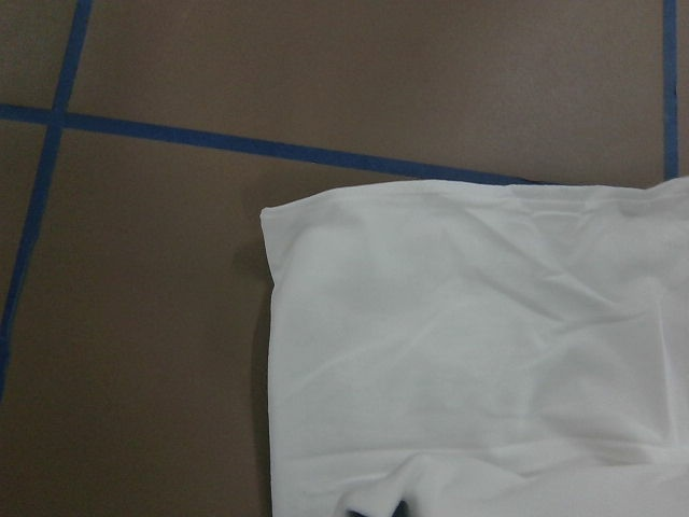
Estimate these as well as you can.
How far off is the spot at column 19, row 16 from whoever took this picture, in cm? Answer: 32.6 cm
Depth of the spot at column 54, row 80 from the viewer, in cm? Answer: 32.0 cm
Quick one: depth of the spot at column 79, row 320, in cm? Answer: 29.6 cm
